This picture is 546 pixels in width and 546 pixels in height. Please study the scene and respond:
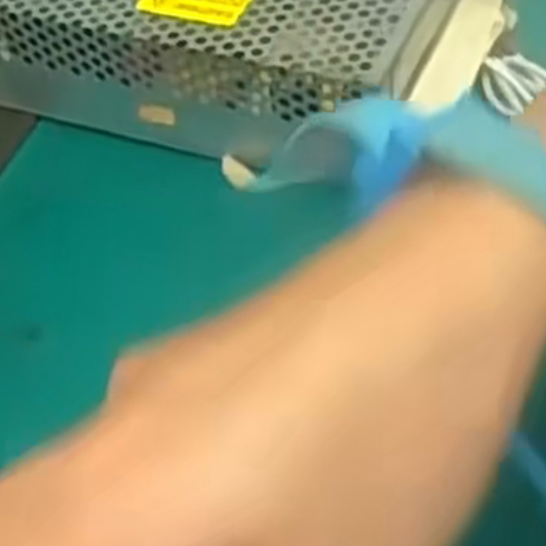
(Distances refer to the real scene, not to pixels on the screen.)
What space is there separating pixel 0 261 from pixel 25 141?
65mm

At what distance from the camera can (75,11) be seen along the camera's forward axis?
390 mm

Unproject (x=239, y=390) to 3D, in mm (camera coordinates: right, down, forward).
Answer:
(-6, 20, 186)

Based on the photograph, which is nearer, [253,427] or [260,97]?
[253,427]

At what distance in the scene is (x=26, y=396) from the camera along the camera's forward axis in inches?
13.71

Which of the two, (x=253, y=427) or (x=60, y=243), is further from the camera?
(x=60, y=243)

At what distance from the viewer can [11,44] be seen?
40.9 centimetres

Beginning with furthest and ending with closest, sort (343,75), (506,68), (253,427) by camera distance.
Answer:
(506,68) → (343,75) → (253,427)

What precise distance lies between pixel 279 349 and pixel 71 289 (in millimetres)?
194

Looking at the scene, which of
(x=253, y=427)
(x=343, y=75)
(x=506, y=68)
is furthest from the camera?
(x=506, y=68)

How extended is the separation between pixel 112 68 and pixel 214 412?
0.235 meters

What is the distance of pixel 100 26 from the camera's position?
38.6 cm

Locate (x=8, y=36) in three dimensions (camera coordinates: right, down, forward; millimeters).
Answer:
(-99, -88, 406)

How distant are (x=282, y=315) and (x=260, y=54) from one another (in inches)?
7.27

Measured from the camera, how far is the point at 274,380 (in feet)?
0.609

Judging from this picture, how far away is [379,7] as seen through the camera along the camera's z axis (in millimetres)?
375

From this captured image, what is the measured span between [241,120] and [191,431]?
0.228 m

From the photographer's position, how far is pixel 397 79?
0.365 metres

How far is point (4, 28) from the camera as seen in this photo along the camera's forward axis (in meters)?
0.404

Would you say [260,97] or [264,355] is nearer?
[264,355]

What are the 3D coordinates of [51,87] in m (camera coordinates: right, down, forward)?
(-0.085, -0.071, 0.417)

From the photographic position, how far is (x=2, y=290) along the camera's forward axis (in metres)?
0.373
